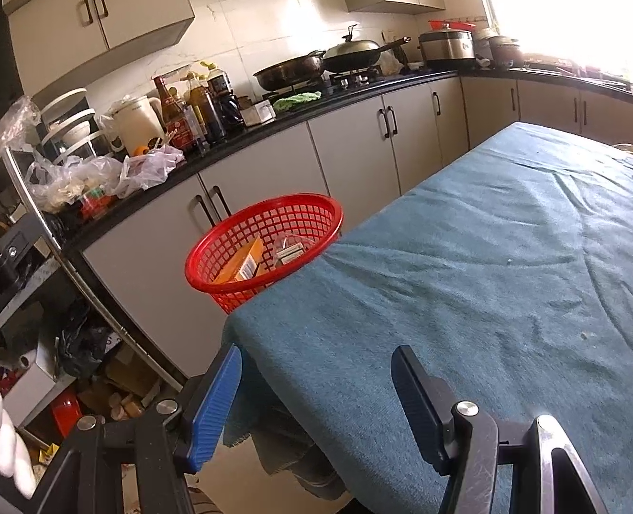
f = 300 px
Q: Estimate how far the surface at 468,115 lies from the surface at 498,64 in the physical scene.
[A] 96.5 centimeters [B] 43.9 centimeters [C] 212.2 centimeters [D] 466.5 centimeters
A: [B]
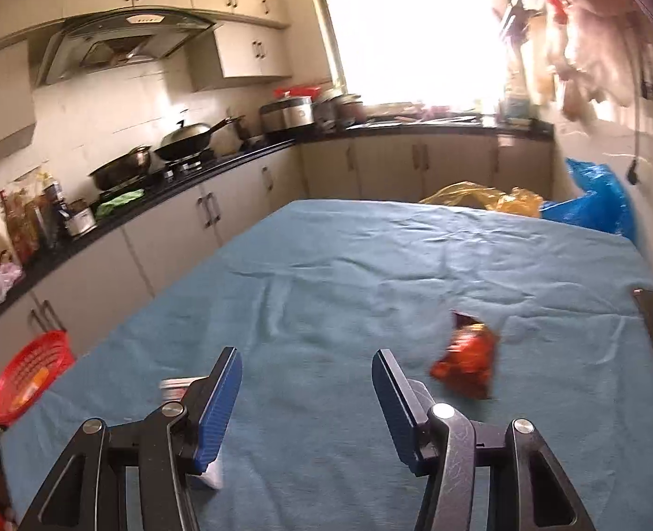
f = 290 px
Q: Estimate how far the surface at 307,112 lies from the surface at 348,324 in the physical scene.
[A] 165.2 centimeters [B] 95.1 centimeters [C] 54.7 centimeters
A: [A]
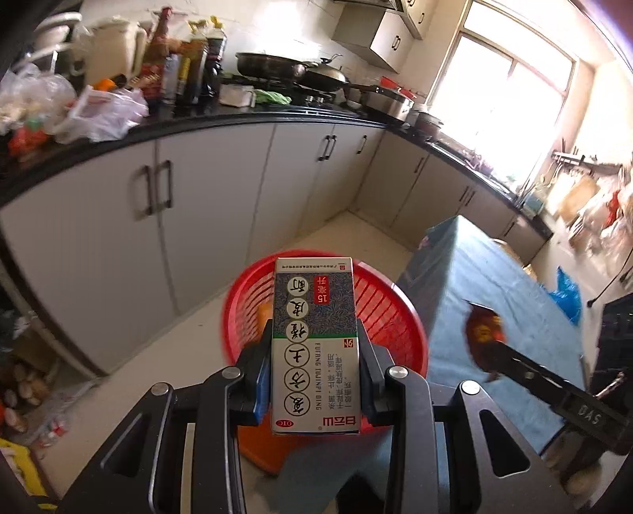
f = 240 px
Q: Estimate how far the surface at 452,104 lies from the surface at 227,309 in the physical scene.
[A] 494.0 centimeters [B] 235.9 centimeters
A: [B]
